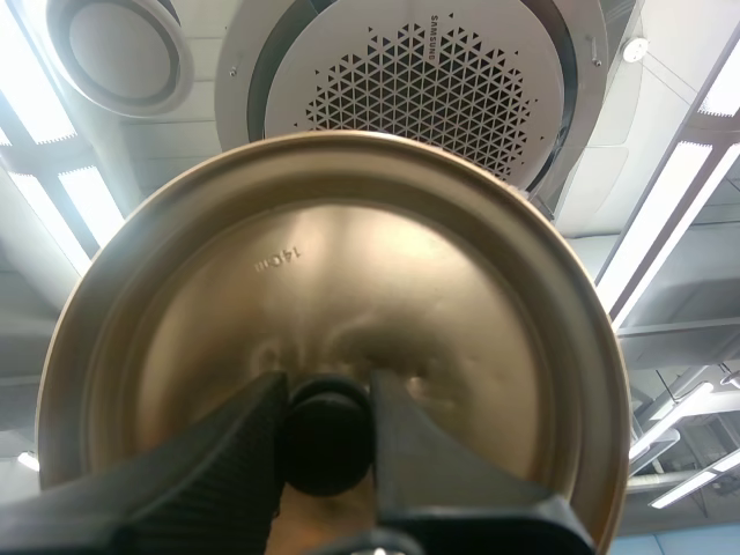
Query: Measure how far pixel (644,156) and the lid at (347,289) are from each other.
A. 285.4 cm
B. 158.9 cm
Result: B.
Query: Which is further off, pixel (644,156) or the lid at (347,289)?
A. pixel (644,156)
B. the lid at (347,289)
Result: A.
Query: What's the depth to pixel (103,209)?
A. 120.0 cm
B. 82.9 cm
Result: A.
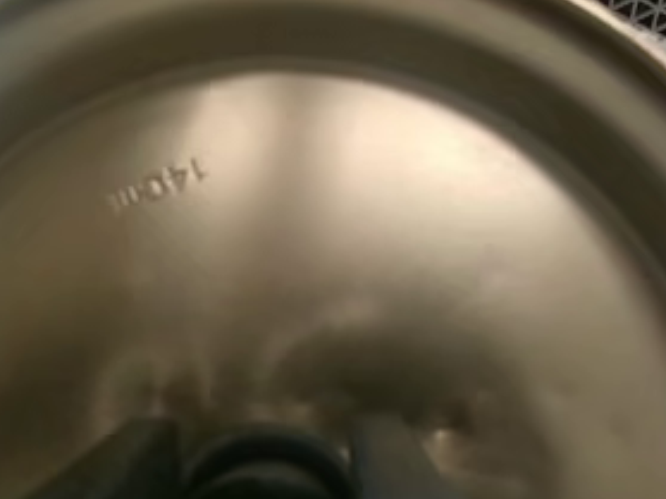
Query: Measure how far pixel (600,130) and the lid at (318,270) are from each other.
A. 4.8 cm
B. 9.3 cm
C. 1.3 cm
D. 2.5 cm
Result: A.
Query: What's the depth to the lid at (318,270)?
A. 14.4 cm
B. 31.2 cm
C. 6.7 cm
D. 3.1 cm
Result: A.
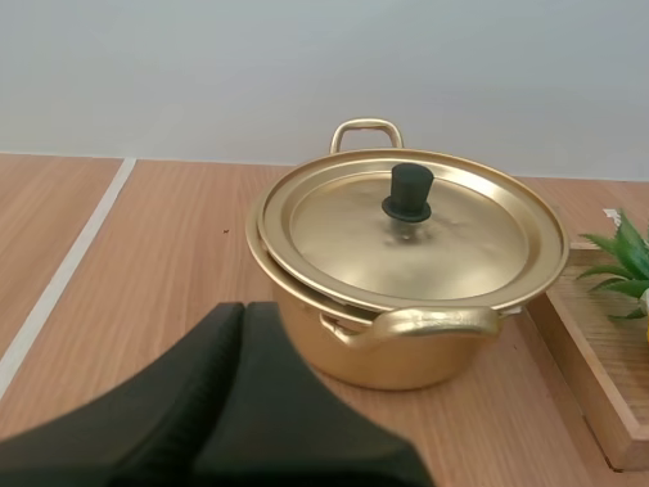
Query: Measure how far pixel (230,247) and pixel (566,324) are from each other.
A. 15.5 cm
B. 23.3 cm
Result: B.
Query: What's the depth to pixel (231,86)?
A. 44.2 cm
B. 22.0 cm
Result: A.
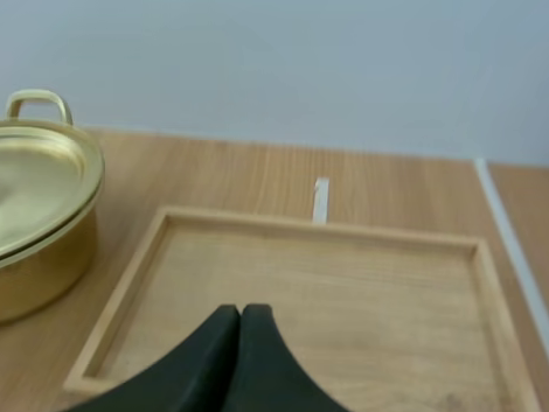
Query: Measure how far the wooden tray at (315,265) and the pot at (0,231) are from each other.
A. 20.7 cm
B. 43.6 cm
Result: A.
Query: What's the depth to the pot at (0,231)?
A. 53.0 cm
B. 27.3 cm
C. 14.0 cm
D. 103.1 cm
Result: B.
